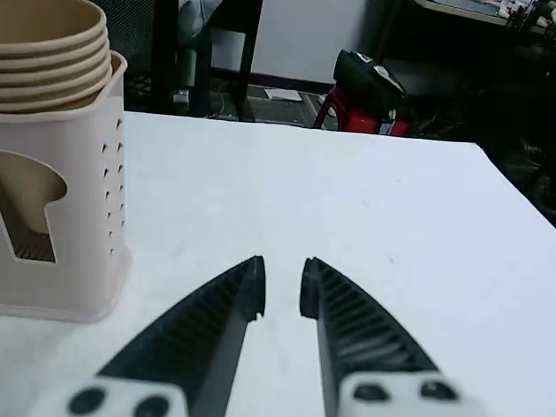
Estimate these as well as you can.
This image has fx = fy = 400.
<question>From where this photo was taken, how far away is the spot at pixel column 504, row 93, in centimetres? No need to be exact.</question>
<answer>about 163 centimeters</answer>
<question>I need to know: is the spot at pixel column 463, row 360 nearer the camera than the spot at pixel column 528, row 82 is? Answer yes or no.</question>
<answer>yes</answer>
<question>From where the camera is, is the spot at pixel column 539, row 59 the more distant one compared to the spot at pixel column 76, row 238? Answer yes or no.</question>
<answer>yes</answer>
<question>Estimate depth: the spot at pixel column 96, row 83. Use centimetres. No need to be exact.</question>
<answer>about 19 centimeters</answer>
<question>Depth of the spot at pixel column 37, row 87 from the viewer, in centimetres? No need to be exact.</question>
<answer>about 17 centimeters</answer>
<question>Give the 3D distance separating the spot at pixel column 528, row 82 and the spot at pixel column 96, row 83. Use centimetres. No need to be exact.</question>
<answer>about 178 centimeters</answer>
